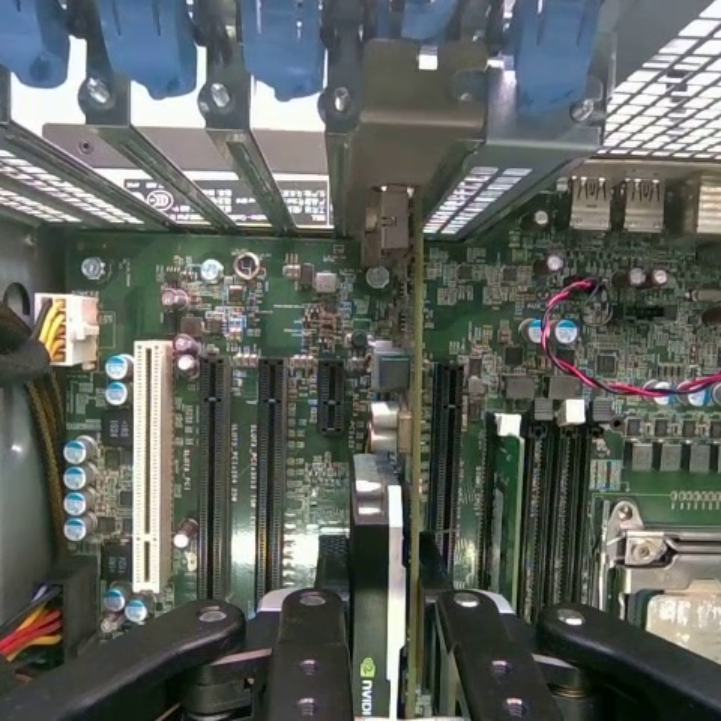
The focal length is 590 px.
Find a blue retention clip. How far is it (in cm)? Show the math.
Pixel: (287, 45)
Opposite edges: (244, 51), (323, 51)
Size in pixels = 323 - 244 = 79 px
Real size ≈ 1.2 cm
Depth = focal length · real size / size in pixels = 590 · 1.2 / 79 = 9.0 cm
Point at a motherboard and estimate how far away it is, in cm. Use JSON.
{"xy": [293, 436], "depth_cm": 21.4}
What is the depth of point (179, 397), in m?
0.211
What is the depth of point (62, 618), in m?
0.194
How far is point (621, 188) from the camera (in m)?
0.195
